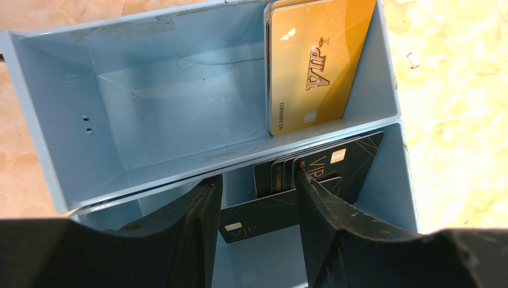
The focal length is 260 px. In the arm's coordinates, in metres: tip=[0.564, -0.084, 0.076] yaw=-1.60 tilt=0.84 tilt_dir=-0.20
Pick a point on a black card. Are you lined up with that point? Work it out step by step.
Black card: at (267, 214)
Going straight down, the gripper lands at: (258, 177)
Error right in the image ≈ 0.011 m
Error up in the image ≈ -0.029 m
Image right, in the arm's axes = (cos(yaw), sin(yaw)) = (cos(-1.60), sin(-1.60)) = (-0.029, -1.000)
Image up, in the arm's axes = (-sin(yaw), cos(yaw)) = (1.000, -0.029)
Move = error right × image right + error up × image up = 0.011 × (-0.029, -1.000) + (-0.029) × (1.000, -0.029) = (-0.029, -0.010) m
Target = tip + move = (0.564, -0.084) + (-0.029, -0.010) = (0.535, -0.094) m
Distance to move = √((-0.029)² + (-0.010)²) = 0.031 m
Lined up (within 0.02 m)? 0.031 ≥ 0.02, so no
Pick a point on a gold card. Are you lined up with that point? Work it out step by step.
Gold card: at (318, 29)
Going straight down, the gripper lands at: (258, 177)
Error right in the image ≈ 0.027 m
Error up in the image ≈ 0.078 m
Image right, in the arm's axes = (cos(yaw), sin(yaw)) = (cos(-1.60), sin(-1.60)) = (-0.029, -1.000)
Image up, in the arm's axes = (-sin(yaw), cos(yaw)) = (1.000, -0.029)
Move = error right × image right + error up × image up = 0.027 × (-0.029, -1.000) + 0.078 × (1.000, -0.029) = (0.077, -0.029) m
Target = tip + move = (0.564, -0.084) + (0.077, -0.029) = (0.641, -0.113) m
Distance to move = √(0.077² + (-0.029)²) = 0.082 m
Lined up (within 0.02 m)? 0.082 ≥ 0.02, so no
